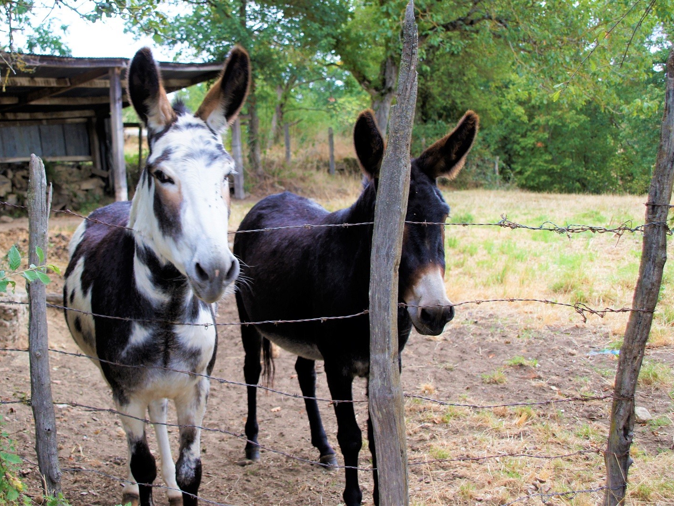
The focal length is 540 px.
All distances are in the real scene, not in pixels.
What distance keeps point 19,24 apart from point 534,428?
5042 mm

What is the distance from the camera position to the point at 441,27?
1362 centimetres

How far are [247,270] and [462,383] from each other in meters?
2.15

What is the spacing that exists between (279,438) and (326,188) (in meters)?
11.9

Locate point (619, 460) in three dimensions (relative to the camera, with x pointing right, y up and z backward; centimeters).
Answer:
(116, -85, -221)

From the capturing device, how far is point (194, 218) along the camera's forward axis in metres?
2.10

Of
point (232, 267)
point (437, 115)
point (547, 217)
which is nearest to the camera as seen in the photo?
point (232, 267)

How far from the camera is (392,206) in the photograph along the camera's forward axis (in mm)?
1956

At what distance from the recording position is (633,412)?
2.16m

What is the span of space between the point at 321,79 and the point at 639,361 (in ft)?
68.5

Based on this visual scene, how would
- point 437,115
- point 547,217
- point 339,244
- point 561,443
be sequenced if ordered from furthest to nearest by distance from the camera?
point 437,115 → point 547,217 → point 561,443 → point 339,244

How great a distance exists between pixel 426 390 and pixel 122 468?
241 cm

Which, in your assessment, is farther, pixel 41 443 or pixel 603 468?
pixel 603 468

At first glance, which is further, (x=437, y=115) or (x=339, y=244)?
(x=437, y=115)

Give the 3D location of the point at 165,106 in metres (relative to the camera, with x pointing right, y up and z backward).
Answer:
(-0.79, 0.67, -2.49)

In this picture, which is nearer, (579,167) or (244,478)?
(244,478)

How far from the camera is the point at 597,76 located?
11926 mm

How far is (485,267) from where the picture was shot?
7.30m

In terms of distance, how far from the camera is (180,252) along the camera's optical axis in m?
2.18

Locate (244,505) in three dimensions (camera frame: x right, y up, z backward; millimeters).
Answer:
(-584, -1594, -3433)

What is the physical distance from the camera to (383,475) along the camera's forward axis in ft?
6.59

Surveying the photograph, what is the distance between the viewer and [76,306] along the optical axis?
3240 mm

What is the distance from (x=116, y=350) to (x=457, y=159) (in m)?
1.96
